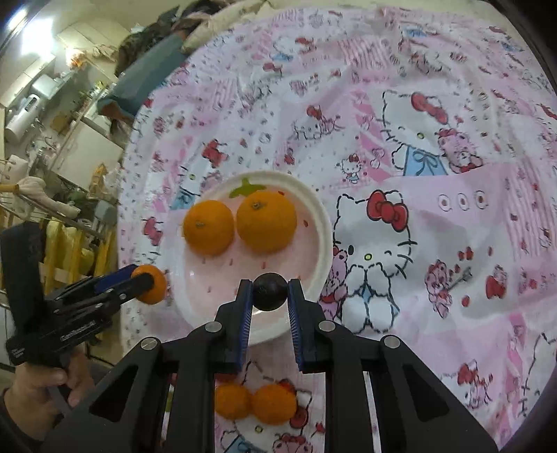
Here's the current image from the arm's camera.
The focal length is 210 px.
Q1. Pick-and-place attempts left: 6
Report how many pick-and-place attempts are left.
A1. 6 attempts

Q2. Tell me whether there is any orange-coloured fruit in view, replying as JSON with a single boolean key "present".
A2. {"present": true}

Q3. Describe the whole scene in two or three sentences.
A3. A white plate holding round orange fruits sits on a table covered with a floral cloth, and more orange fruits lie near the bottom edge. Black gripper parts rise from the bottom of the view, with a dark round object in front of the plate. Another black mechanical arm or gripper is at the left, and the background beyond the table is cluttered.

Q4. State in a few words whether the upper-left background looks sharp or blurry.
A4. Blurry, out of focus

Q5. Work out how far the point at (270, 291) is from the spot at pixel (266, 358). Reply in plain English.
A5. I get 111 mm.

